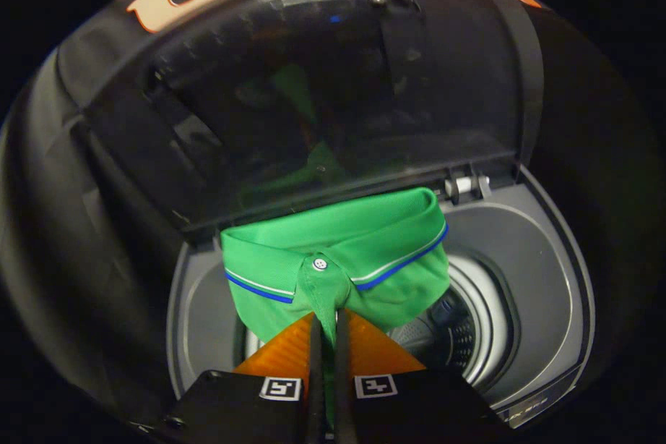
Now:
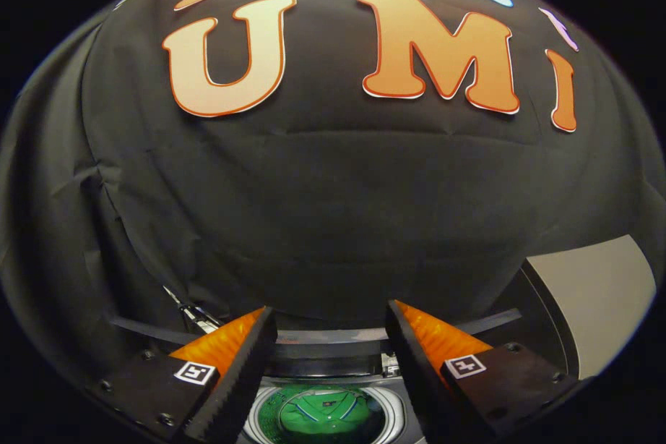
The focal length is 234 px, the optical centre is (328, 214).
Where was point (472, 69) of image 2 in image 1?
out of view
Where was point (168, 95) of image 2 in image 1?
[139, 33]
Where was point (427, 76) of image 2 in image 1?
out of view
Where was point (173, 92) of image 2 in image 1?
[143, 29]
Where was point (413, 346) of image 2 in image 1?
on the gripper
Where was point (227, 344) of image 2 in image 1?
on the gripper
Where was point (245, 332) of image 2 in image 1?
on the gripper
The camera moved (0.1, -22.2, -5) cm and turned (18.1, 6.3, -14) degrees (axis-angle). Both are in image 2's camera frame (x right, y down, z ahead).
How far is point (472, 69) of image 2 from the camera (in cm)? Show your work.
Same point in image 1: out of view, so can't triangulate
Depth by eye ≈ 30.7 cm
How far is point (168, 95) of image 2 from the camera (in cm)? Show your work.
Same point in image 1: (139, 33)
Lens distortion: too large to triangulate
Depth by eye ≈ 36.8 cm
